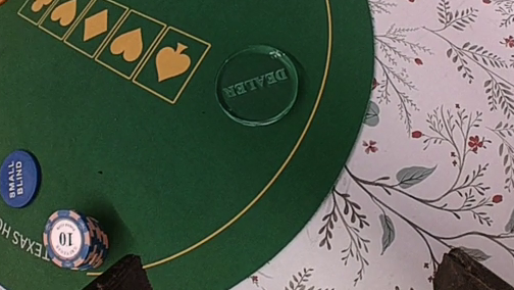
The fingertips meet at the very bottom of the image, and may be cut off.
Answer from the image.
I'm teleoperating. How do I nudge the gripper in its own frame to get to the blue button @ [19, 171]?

left 220 mm; down 61 mm; forward 114 mm

